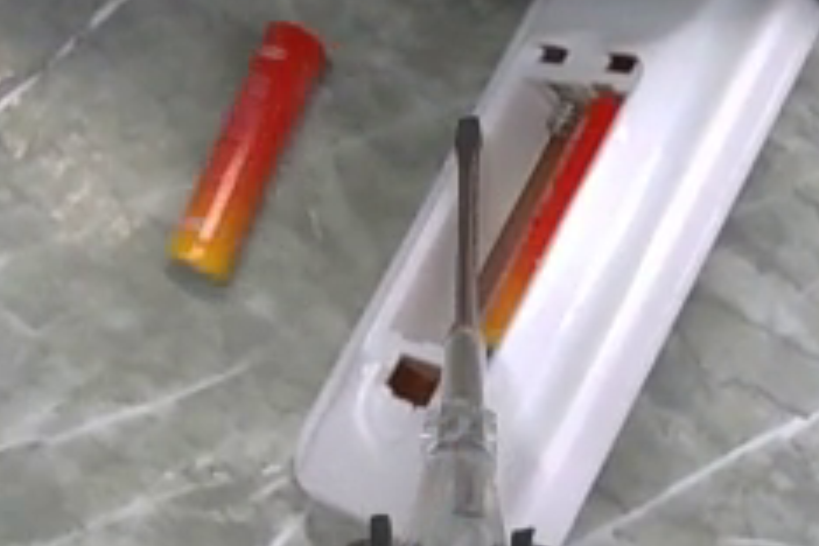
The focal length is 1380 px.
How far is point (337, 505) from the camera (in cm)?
21.6
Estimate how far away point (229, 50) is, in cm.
22.7
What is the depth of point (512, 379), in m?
0.195
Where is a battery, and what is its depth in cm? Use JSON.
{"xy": [288, 61], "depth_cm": 22.4}
